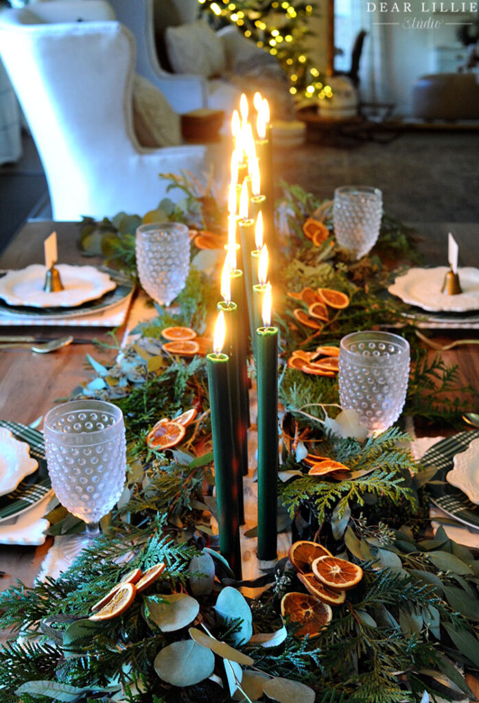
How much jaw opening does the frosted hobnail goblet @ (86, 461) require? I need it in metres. About 0.090 m, judging by the image.
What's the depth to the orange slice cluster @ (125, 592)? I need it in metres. The orange slice cluster @ (125, 592) sits about 1.080 m away.
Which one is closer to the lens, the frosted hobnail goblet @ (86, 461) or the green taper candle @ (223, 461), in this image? The green taper candle is in front.
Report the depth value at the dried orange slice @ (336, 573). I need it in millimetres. The dried orange slice @ (336, 573) sits about 1169 mm away.
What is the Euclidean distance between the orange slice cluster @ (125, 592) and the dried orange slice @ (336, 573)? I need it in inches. 8.9 in or so.
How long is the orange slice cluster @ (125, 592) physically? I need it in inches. 3.4 in.
